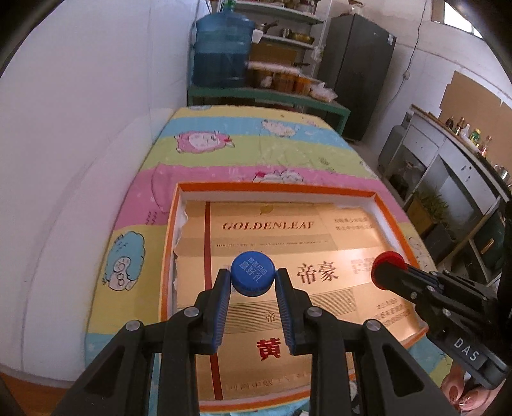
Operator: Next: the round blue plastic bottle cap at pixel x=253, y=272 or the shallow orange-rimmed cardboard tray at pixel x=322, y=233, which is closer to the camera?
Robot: the round blue plastic bottle cap
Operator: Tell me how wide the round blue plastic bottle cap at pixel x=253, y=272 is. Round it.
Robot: 3 cm
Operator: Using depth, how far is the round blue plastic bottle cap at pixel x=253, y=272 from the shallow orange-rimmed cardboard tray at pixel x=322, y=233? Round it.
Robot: 15 cm
